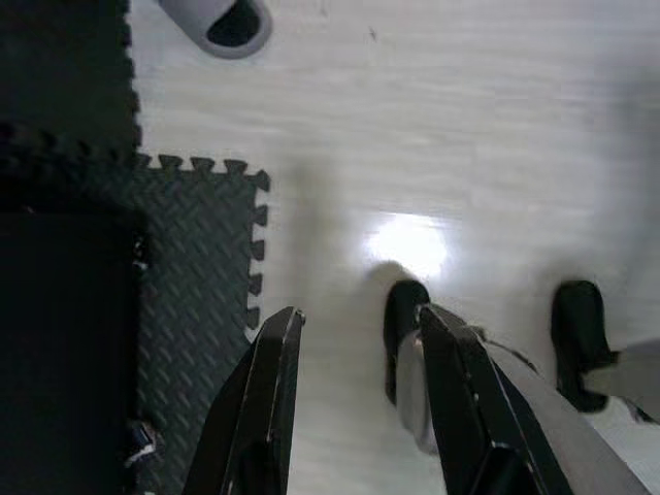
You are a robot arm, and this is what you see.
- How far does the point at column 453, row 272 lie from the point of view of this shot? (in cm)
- 60.0 cm.
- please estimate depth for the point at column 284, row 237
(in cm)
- 62.7 cm.
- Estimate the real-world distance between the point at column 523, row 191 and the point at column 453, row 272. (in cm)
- 15.0 cm.
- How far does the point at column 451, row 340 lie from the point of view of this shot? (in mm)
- 92 mm.
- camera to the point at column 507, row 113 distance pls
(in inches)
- 23.1 in.
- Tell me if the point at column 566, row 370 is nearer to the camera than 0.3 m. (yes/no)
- No.
